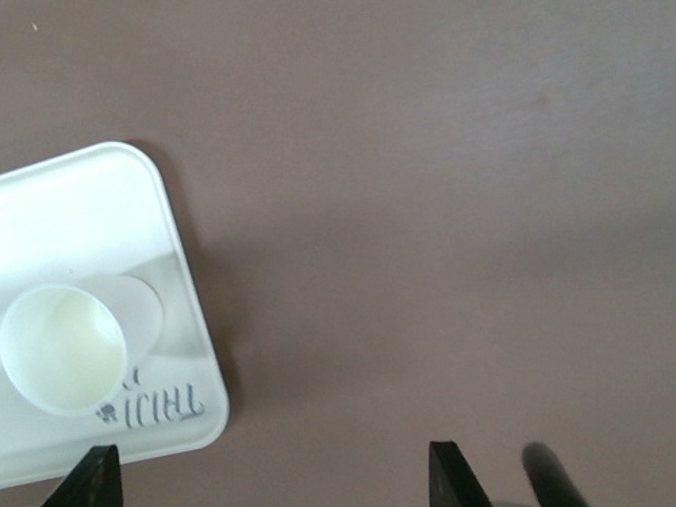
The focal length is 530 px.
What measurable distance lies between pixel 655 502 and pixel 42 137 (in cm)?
48.7

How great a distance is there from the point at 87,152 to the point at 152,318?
119 mm

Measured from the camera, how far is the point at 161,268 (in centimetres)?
35.3

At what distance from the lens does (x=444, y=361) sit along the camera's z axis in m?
0.356

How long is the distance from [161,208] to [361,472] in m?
0.232

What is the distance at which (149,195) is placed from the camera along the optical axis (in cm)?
34.6

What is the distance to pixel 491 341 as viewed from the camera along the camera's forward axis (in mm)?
352

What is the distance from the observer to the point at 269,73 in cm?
33.6

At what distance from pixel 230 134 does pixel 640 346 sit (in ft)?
0.986

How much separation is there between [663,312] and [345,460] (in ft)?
0.759

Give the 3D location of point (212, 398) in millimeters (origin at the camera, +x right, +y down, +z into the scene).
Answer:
(-89, 103, 365)

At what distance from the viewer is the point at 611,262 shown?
340mm

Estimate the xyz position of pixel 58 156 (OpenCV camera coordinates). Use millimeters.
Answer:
(-194, -68, 351)

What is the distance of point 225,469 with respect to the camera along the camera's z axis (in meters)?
0.377

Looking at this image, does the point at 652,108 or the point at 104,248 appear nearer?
the point at 652,108

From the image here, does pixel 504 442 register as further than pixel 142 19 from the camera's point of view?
Yes

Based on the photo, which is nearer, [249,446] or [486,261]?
[486,261]

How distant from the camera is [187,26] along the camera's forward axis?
335 mm

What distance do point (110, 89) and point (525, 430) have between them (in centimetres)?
36.3

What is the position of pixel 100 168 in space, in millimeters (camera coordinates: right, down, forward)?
(-161, -58, 346)

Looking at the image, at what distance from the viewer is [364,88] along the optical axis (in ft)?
1.097
